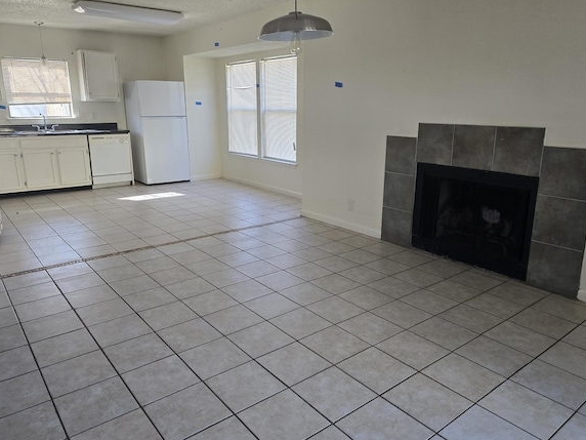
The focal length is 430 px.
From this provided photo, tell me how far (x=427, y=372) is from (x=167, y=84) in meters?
6.32

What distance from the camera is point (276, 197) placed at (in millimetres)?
6430

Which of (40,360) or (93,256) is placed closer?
(40,360)

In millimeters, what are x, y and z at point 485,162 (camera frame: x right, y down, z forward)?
(1527, -457, 3480)

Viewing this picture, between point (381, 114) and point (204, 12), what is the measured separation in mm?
2912

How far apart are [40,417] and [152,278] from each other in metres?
1.60

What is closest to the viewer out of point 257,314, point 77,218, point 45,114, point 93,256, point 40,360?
point 40,360

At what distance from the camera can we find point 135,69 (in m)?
7.59

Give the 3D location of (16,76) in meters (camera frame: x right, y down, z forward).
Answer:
(-4.19, -2.18, 6.52)

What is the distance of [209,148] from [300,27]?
534 centimetres

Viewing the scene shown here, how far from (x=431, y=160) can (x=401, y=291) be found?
1316mm

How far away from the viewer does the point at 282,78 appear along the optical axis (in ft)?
20.4

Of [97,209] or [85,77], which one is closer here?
[97,209]

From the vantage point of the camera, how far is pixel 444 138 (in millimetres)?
3752

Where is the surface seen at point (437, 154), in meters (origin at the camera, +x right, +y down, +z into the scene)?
(1.27, -0.57, 3.82)

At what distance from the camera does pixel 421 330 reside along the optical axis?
2.67 meters

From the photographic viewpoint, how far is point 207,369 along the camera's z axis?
88.9 inches

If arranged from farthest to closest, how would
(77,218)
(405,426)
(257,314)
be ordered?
(77,218), (257,314), (405,426)

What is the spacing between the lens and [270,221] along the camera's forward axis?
514 cm

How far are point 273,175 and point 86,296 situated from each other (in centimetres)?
406

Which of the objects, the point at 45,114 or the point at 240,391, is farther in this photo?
the point at 45,114

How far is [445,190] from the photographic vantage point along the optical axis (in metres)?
3.90

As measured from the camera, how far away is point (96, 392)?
81.7 inches
